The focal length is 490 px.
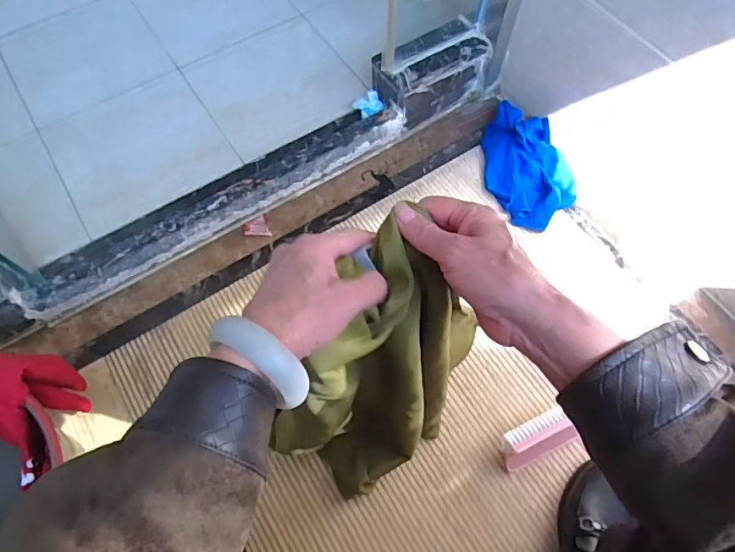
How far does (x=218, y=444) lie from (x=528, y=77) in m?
0.877

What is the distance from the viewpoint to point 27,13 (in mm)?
1193

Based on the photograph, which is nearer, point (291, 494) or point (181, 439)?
point (181, 439)

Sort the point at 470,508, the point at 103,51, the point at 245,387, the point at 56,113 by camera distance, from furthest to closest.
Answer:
the point at 103,51 → the point at 56,113 → the point at 470,508 → the point at 245,387

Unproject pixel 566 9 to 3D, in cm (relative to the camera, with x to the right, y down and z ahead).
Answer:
(31.2, -41.7, 77.0)

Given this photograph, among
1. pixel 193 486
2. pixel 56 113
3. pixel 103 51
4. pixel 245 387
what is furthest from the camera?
pixel 103 51

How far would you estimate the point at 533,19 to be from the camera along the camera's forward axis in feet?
2.752

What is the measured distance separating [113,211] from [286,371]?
74.6cm

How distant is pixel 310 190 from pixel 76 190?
1.390 ft

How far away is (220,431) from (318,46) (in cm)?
102.2

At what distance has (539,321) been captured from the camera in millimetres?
275

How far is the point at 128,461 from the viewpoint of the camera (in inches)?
8.90

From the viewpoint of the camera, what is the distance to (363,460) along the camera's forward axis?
25.36 inches

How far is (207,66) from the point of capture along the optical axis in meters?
1.063

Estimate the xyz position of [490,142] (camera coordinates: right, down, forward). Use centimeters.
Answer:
(22.2, -24.0, 88.5)

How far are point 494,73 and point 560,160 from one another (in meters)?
0.223

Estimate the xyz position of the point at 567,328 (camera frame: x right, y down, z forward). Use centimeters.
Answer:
(11.0, 2.9, 27.1)

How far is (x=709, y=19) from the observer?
2.009ft

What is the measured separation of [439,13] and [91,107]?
2.521 ft

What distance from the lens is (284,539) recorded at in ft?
2.072

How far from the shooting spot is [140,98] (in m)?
1.026

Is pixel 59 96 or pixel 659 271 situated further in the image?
pixel 59 96

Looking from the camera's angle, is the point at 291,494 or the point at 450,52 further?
the point at 450,52
